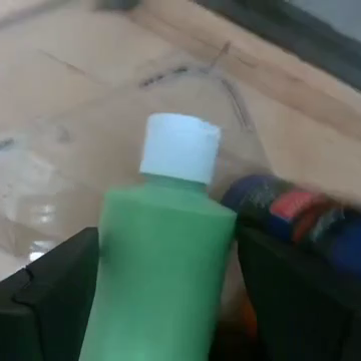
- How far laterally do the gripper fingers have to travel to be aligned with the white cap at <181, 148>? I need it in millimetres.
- Probably 2 millimeters to the right.
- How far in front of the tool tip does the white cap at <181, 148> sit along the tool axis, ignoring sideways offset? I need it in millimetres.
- Approximately 17 millimeters.
